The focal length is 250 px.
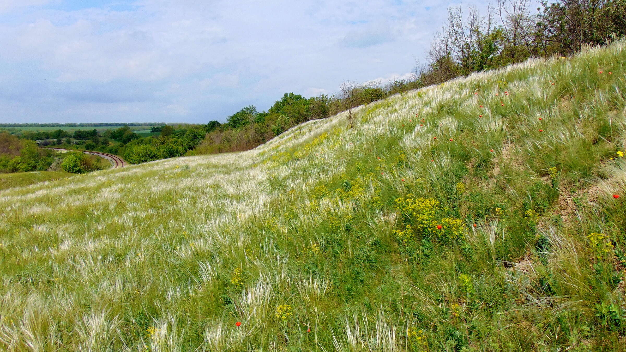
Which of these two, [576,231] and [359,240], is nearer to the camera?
[576,231]

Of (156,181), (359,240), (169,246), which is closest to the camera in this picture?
(359,240)

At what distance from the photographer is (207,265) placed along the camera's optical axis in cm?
246

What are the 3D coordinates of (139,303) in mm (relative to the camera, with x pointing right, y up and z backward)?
(-1454, -1063, -2088)

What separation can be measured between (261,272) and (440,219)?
177 centimetres

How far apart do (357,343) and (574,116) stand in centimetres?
370

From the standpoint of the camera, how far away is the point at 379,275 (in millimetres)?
2086

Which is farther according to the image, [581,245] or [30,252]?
[30,252]

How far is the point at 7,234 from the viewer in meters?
4.38

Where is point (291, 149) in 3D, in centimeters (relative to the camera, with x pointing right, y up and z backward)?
(-103, 126, -1177)

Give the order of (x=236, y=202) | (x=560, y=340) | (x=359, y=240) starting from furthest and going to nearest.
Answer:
1. (x=236, y=202)
2. (x=359, y=240)
3. (x=560, y=340)

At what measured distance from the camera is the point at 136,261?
2762 mm

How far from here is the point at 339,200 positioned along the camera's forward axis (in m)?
3.21

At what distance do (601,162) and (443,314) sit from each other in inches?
85.2

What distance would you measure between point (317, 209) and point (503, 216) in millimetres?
1990

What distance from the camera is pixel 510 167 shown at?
278cm

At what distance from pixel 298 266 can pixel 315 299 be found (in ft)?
1.56

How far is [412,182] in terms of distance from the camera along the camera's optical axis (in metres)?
3.24

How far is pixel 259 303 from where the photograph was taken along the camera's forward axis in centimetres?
184

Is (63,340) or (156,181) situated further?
(156,181)

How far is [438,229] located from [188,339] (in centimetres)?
215

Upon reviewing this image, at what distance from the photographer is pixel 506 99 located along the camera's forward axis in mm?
4230

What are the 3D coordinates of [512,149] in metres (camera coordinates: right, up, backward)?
(2.51, 0.34, -3.14)
